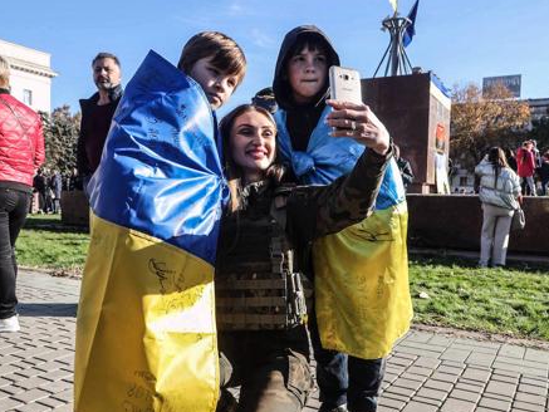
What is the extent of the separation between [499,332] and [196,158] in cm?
388

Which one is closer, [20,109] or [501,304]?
[20,109]

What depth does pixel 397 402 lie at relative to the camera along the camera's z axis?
3130 mm

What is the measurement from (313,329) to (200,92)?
1.24 metres

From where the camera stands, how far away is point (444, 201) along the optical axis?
921 centimetres

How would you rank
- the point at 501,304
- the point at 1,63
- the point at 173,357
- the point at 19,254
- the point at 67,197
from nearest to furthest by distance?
the point at 173,357 → the point at 1,63 → the point at 501,304 → the point at 19,254 → the point at 67,197

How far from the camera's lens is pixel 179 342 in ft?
5.49

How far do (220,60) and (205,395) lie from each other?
125 centimetres

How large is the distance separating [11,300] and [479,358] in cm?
370

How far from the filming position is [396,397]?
321cm

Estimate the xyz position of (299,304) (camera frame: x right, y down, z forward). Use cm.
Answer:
(10, 39, 209)

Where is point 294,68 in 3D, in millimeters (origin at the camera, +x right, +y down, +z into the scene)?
(92, -629, 2481)

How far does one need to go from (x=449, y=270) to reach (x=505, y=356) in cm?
350

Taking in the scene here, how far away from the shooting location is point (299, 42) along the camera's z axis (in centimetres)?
244

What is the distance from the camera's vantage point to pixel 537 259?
845 cm

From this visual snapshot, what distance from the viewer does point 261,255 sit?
2102mm

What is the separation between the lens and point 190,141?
1.84 meters

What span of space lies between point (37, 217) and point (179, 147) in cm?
1912

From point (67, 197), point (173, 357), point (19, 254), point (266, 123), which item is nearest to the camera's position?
point (173, 357)

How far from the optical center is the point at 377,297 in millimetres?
2278

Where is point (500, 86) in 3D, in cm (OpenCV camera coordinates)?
(2105, -1116, 5052)

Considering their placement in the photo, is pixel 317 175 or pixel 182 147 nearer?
pixel 182 147

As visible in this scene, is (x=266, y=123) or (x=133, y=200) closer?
(x=133, y=200)
